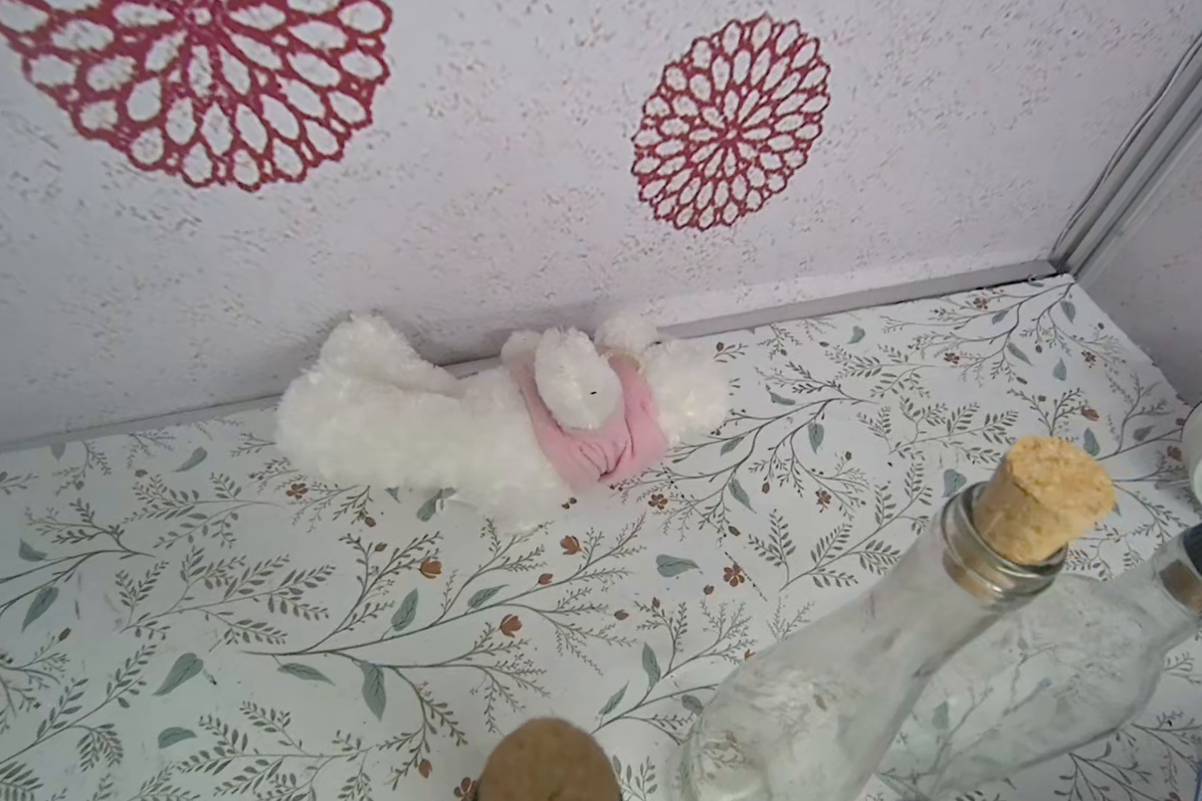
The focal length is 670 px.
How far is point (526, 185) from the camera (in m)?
0.518
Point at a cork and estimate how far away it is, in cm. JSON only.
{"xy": [1047, 496], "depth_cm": 15.0}
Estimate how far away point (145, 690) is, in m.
0.431
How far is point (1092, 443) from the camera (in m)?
0.585
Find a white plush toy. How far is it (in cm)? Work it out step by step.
Location: (523, 433)
Endpoints: (278, 420), (720, 422)
Size in the image = √((720 - 278)² + (422 - 420)²) = 442 px
Real size ≈ 28.9 cm
Distance from the camera = focal length · real size / size in the image = 670 · 28.9 / 442 = 43.8 cm
